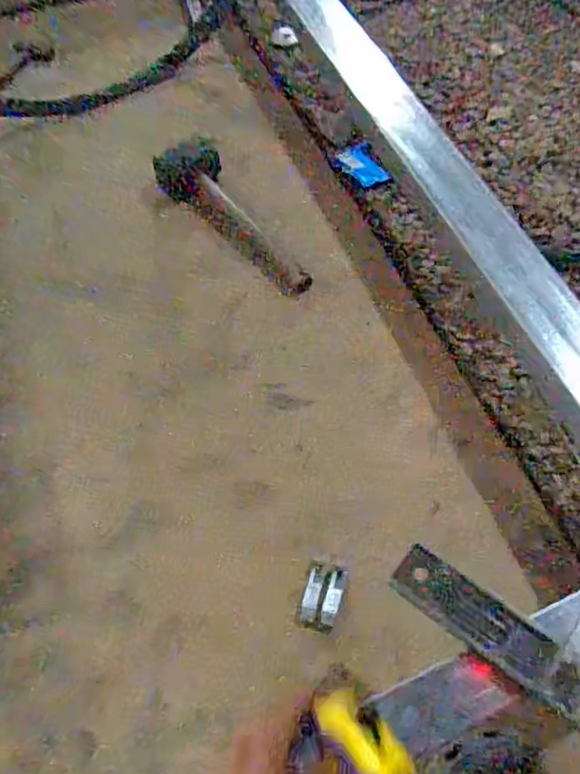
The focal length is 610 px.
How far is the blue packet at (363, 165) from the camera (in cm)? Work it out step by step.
Edge pixels: (346, 147), (376, 187)
True span ≈ 8.6 cm
Apparent span = √((376 - 346)² + (187 - 147)²) = 50 px
Distance = focal length × true span / apparent span = 610 × 8.6 / 50 = 104.9 cm
